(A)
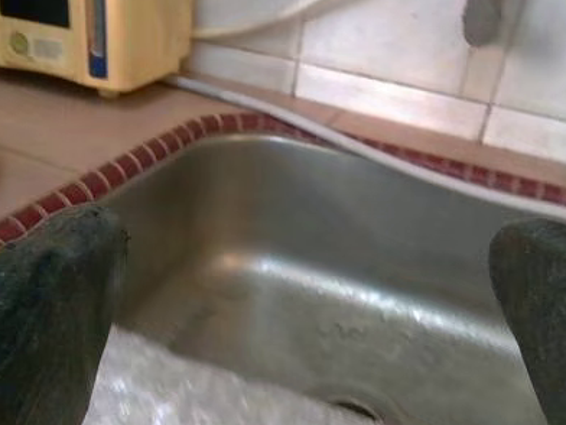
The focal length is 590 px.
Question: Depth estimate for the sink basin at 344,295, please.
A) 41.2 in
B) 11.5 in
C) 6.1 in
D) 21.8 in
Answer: D) 21.8 in

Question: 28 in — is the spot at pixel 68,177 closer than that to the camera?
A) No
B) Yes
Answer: B) Yes

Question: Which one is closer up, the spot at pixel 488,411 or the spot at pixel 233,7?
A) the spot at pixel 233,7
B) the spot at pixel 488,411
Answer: B) the spot at pixel 488,411

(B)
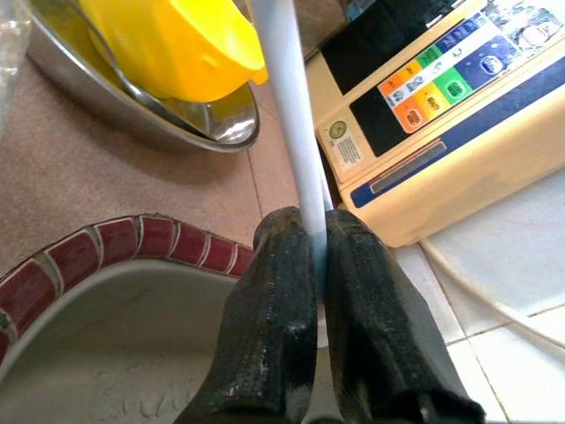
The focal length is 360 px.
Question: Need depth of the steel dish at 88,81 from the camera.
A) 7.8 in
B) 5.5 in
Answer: B) 5.5 in

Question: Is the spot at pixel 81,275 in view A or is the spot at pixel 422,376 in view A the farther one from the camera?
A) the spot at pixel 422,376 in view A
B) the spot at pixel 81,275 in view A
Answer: A) the spot at pixel 422,376 in view A

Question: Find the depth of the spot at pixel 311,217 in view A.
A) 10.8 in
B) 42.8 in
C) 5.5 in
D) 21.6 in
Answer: D) 21.6 in

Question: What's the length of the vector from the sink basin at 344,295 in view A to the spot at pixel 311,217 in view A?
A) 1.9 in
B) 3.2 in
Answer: B) 3.2 in

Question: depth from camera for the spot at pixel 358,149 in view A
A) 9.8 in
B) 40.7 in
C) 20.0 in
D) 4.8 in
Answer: C) 20.0 in

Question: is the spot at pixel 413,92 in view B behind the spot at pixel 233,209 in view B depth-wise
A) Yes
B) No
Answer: A) Yes

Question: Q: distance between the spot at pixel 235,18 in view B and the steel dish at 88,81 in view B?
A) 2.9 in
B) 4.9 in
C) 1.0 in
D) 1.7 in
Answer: B) 4.9 in

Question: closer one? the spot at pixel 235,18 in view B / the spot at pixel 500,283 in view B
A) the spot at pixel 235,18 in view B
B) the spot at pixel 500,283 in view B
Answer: A) the spot at pixel 235,18 in view B

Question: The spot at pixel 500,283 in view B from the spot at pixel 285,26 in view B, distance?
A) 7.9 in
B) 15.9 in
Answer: B) 15.9 in

